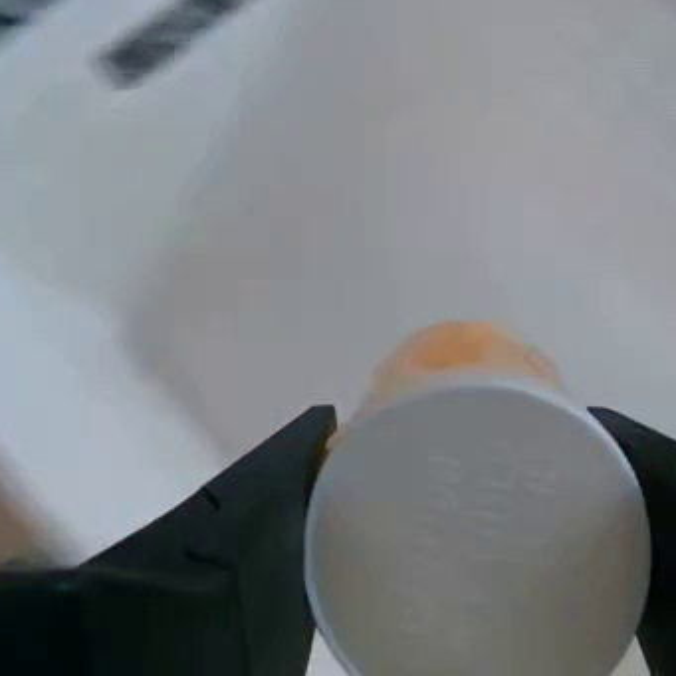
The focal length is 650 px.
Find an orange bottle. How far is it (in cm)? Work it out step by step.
Position in the image: (476, 526)
Opposite edges: (312, 498), (643, 498)
Size in the image = 643 - 312 = 331 px
Actual size ≈ 4.1 cm
Distance = focal length * actual size / size in the image = 650 * 4.1 / 331 = 8.1 cm
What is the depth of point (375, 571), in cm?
8.0
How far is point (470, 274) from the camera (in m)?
0.429
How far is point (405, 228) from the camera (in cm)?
43.5
